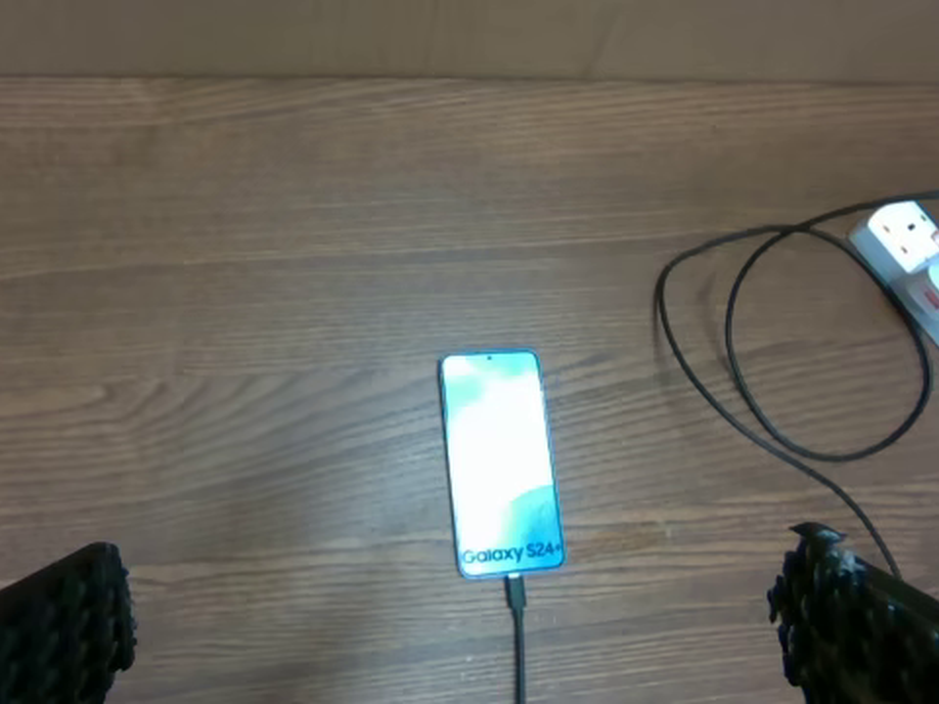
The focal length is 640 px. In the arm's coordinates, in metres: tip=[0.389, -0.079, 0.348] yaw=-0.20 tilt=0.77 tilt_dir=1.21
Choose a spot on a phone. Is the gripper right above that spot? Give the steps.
Phone: pixel (505, 505)
Spot straight below the gripper: (346, 557)
Offset right in the image ≈ 0.109 m
Offset up in the image ≈ 0.036 m
Image right, in the arm's axes = (cos(yaw), sin(yaw)) = (cos(-0.20), sin(-0.20)) = (0.980, -0.199)
Image up, in the arm's axes = (-sin(yaw), cos(yaw)) = (0.199, 0.980)
Move = offset right · image right + offset up · image up = 0.109 · (0.980, -0.199) + 0.036 · (0.199, 0.980) = (0.114, 0.014) m
Goal = tip + move = (0.389, -0.079) + (0.114, 0.014) = (0.503, -0.065) m
Length of the move = √(0.114² + 0.014²) = 0.115 m
Lined up (within 0.02 m)? 0.115 ≥ 0.02, so no
